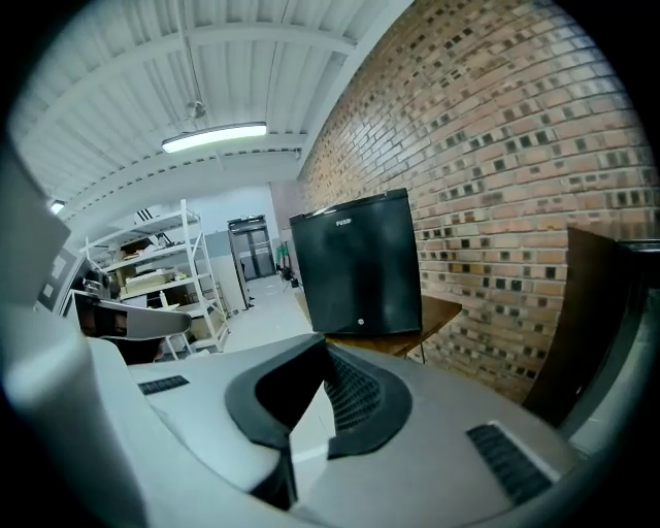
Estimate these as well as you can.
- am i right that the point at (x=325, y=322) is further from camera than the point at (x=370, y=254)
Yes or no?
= Yes.
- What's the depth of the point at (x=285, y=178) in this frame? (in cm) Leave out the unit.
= 280.4
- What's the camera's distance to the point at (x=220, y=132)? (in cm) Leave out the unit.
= 118.5
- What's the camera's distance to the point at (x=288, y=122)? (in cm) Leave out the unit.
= 181.0
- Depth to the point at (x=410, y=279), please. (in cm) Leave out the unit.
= 45.2
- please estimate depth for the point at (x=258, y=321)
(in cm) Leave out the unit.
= 254.3
